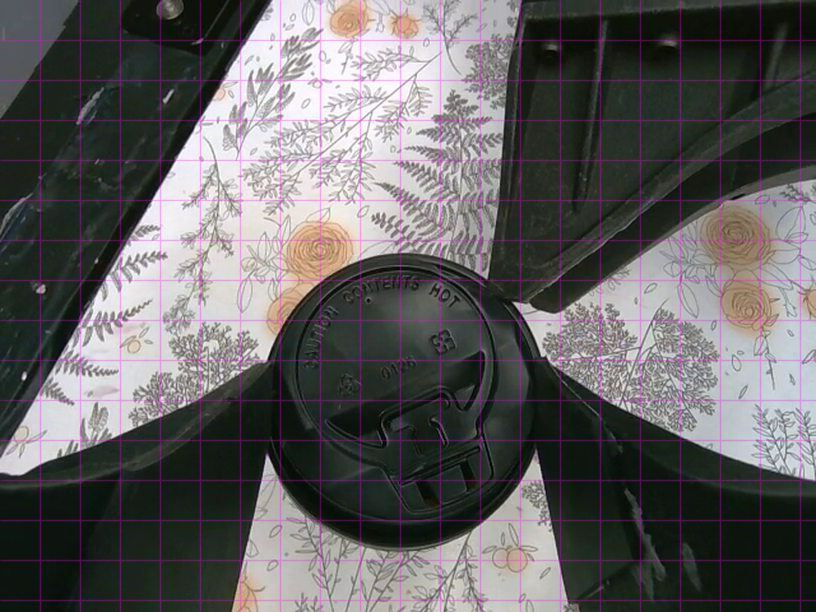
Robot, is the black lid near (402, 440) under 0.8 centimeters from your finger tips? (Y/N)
N
